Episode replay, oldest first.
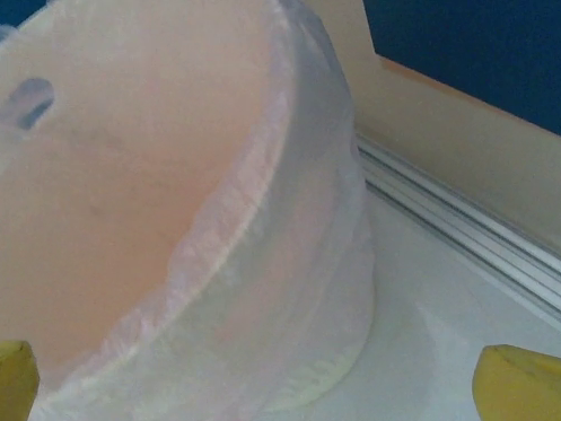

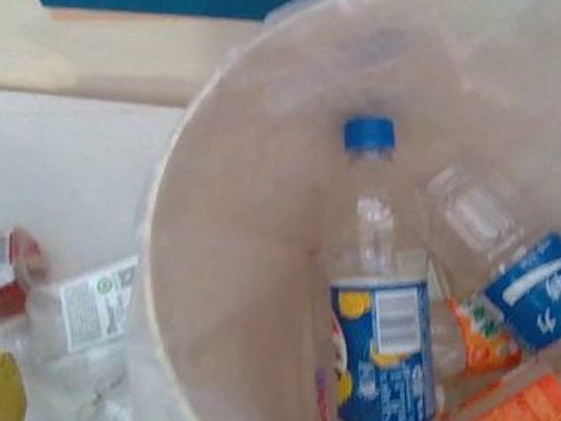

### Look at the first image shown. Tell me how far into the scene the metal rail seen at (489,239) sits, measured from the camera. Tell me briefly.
Maybe 42.9 cm.

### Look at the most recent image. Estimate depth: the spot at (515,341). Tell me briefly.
Somewhere near 37.3 cm.

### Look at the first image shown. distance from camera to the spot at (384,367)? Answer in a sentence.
I'd estimate 39.8 cm.

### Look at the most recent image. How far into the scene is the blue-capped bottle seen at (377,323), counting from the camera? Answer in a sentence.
I'd estimate 31.7 cm.

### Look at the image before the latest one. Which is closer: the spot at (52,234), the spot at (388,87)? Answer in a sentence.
The spot at (52,234) is nearer the lens.

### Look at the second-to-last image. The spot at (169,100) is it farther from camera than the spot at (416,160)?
Nope.

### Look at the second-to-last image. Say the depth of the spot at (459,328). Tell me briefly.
About 39.1 cm.

